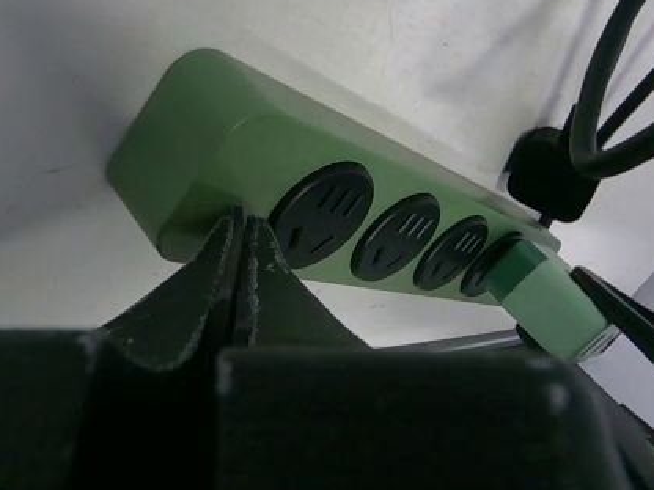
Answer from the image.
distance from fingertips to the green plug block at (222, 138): 0.03 meters
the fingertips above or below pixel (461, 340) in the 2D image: above
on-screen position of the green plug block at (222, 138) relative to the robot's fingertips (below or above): above
